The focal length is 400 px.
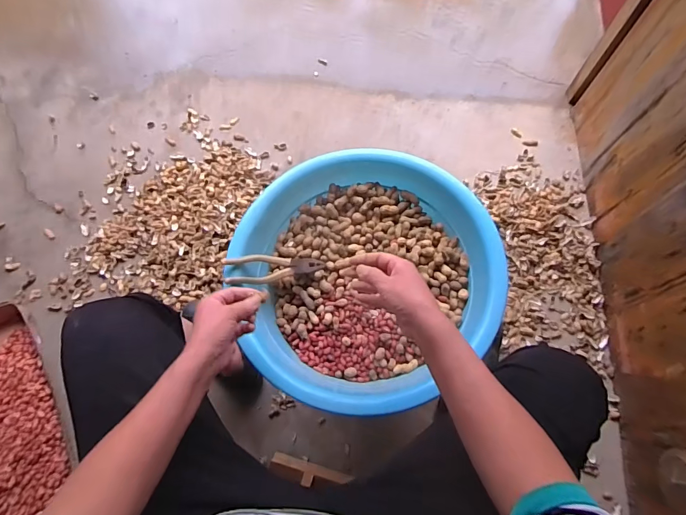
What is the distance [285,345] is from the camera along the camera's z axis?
700mm

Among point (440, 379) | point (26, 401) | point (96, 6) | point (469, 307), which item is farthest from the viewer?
point (96, 6)

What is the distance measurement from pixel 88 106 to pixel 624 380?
1.589 m

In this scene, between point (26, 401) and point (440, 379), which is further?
point (26, 401)

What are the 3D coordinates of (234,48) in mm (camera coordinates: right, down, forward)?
(-350, -675, 1289)

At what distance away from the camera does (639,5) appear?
2.975 ft

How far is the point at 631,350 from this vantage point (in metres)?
0.841

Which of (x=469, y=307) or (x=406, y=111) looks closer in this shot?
(x=469, y=307)

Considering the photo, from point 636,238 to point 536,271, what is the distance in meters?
0.216

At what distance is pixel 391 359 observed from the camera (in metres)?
0.705

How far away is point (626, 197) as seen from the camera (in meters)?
0.909

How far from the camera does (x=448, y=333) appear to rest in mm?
412

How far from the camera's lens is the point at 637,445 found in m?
0.770

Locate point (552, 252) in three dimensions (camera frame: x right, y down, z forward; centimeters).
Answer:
(52.7, -1.3, 100.2)

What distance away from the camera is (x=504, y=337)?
93.4 cm

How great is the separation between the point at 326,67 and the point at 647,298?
1.057 metres

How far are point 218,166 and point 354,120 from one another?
419mm

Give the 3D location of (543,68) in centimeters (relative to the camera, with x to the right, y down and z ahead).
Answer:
(63.7, -60.3, 126.9)

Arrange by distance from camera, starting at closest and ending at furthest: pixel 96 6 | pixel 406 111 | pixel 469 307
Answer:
pixel 469 307, pixel 406 111, pixel 96 6

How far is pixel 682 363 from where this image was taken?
70.6 centimetres

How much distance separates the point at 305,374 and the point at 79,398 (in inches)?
11.83

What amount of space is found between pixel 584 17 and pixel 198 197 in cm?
142.0

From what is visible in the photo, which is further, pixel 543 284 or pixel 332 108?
pixel 332 108
